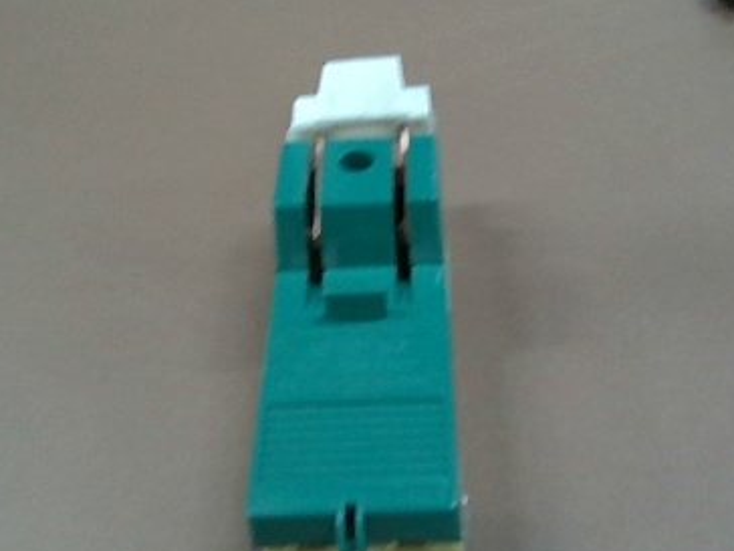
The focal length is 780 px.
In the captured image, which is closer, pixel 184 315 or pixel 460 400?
pixel 460 400

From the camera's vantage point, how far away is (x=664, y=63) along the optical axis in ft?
1.028

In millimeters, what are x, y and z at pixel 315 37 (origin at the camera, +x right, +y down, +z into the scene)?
(-22, -101, 350)

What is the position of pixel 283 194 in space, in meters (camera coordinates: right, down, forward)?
(-0.020, -0.019, 0.197)

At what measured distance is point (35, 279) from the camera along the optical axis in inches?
9.99

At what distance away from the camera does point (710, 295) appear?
0.731ft

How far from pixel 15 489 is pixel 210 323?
69mm

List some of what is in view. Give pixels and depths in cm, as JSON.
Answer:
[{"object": "switch", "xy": [357, 374], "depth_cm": 17.5}]

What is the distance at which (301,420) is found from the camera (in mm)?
168

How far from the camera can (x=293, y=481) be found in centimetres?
15.8

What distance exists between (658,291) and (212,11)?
0.249 m

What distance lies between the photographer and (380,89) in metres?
0.223

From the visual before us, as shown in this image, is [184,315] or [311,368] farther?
[184,315]

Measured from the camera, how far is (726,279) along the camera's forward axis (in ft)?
0.744

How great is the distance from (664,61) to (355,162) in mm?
171

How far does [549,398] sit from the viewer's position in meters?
0.202

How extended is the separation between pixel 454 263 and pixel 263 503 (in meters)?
0.111

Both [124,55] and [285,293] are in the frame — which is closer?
[285,293]
